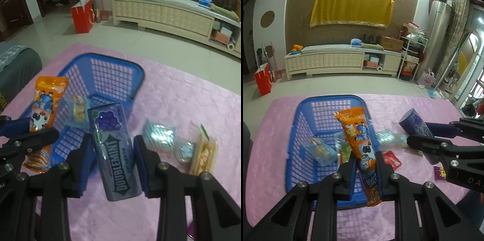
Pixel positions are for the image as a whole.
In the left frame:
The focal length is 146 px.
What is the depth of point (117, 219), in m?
0.22
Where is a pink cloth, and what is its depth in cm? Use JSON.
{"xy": [231, 129], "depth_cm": 30.1}
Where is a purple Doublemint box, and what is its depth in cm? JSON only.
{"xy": [112, 148], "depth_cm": 10.3}
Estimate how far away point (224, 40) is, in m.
1.08
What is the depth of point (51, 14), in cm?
242.2
